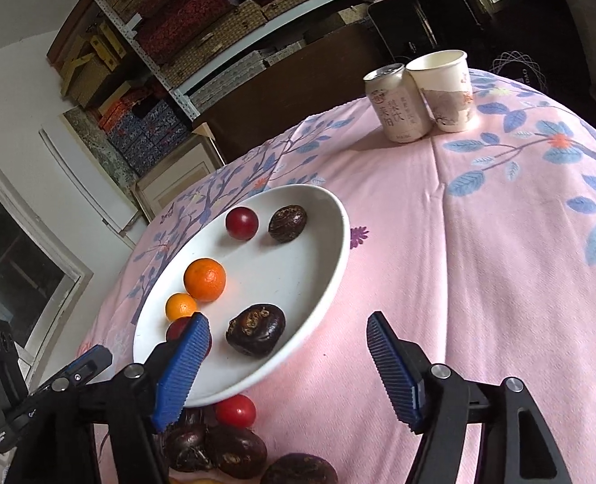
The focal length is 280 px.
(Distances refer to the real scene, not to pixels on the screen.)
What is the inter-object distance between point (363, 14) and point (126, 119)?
4.417 feet

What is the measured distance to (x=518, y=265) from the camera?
131 millimetres

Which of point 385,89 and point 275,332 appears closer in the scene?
point 275,332

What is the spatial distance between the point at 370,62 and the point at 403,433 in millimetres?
1120

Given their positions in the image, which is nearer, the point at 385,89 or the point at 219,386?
the point at 219,386

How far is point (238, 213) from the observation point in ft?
1.009

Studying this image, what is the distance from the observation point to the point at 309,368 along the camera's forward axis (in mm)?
174

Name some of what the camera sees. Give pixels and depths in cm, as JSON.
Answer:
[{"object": "paper cup", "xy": [447, 90], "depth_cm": 22.5}, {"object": "red plum", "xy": [236, 411], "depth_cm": 15.3}, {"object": "white oval plate", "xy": [314, 263], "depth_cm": 23.8}, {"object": "drink can", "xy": [397, 103], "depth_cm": 27.0}]

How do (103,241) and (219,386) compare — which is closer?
(219,386)

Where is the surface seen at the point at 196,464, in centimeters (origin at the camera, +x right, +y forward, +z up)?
(-6.6, 13.0, -14.8)

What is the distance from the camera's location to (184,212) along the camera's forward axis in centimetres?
56.8

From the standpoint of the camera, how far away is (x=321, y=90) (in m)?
0.993

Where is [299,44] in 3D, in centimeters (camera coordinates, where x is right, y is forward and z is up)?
(1.2, 93.9, 82.3)

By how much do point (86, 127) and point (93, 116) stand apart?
3.95 inches

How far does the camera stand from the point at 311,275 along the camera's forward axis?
0.748 ft

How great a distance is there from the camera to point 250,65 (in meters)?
1.015

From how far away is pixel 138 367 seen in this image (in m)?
0.071

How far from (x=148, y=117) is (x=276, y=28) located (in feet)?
2.752
